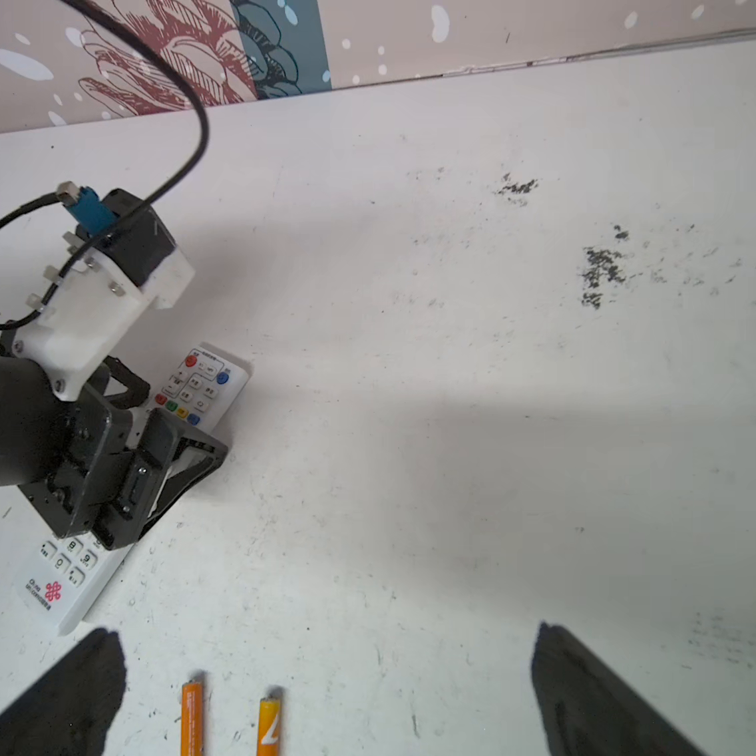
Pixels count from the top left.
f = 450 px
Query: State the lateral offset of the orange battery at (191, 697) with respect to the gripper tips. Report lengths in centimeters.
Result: 7.0 cm to the left
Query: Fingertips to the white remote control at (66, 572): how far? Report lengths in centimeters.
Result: 26.2 cm
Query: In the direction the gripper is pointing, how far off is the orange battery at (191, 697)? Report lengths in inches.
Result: 3.2 in
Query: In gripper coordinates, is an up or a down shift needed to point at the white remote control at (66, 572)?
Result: down
